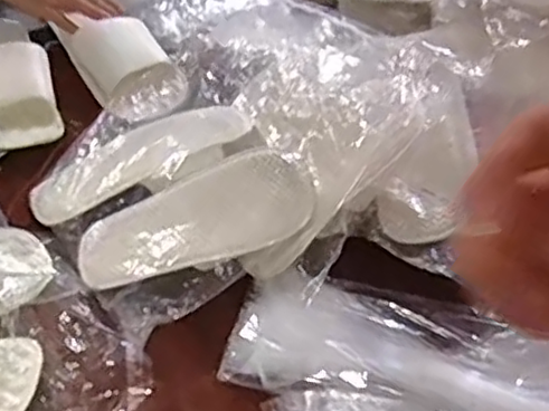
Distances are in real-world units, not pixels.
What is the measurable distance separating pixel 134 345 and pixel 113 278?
8.6cm

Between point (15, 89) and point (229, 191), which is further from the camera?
point (15, 89)

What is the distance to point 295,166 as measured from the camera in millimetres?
696

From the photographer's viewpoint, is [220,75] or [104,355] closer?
[104,355]

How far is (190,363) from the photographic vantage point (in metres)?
0.623

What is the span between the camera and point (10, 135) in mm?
757

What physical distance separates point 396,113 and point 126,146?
26.6 centimetres

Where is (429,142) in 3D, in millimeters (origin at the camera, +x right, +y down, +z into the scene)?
(144, -59, 687)

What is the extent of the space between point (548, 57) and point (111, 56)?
19.46 inches

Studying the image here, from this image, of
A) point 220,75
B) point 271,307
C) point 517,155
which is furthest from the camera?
point 220,75

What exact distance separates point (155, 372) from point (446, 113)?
36.3 cm

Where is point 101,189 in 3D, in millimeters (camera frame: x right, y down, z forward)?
(-169, -16, 715)

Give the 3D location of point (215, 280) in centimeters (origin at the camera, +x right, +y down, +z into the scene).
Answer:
(-5.3, 6.7, 65.8)

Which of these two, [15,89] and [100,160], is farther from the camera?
[15,89]

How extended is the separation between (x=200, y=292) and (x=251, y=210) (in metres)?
0.089

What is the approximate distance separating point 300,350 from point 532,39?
402 millimetres

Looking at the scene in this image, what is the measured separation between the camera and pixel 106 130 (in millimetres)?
771

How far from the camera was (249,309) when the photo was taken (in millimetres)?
669

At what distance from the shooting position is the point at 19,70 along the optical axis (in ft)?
2.704

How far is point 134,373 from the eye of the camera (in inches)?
23.25

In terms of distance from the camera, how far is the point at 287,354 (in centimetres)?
63.2

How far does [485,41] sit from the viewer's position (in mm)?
779

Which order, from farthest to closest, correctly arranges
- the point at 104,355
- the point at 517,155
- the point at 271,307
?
the point at 271,307 > the point at 104,355 > the point at 517,155
